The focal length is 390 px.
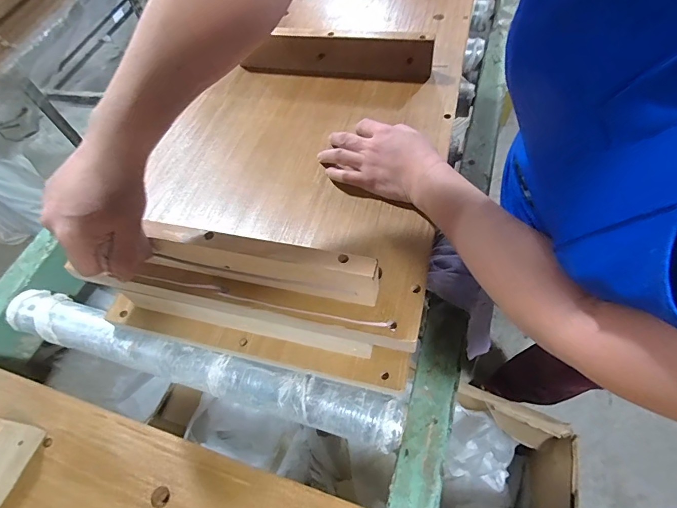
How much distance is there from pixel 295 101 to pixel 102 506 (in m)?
0.55

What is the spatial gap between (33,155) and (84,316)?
1.78 m

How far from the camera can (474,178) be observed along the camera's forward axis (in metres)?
0.63

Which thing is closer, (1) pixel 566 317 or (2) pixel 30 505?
(1) pixel 566 317

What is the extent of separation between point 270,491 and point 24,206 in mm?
1330

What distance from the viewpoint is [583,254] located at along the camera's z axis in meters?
0.23

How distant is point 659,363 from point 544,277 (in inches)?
4.11

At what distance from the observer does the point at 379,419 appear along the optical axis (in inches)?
17.30

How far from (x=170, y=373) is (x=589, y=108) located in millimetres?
512

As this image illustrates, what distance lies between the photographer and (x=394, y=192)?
0.44m

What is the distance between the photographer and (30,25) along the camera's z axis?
1.05 metres

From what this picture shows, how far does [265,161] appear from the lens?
510mm

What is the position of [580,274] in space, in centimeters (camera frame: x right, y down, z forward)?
(14.7, 1.3, 23.8)

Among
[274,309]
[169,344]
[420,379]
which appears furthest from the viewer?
[169,344]

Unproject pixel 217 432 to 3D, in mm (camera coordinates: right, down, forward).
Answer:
(-267, 393, 860)

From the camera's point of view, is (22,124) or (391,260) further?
(22,124)

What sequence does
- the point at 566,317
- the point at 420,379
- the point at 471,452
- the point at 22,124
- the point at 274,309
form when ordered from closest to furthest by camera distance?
the point at 566,317, the point at 274,309, the point at 420,379, the point at 471,452, the point at 22,124

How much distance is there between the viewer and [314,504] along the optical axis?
0.38 m

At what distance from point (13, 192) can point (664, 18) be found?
5.056 feet

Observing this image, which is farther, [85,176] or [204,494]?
[204,494]

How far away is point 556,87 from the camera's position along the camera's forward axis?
0.782 feet

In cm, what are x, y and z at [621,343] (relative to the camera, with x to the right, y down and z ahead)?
(16.8, 5.3, 23.4)

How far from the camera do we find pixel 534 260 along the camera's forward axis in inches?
12.37
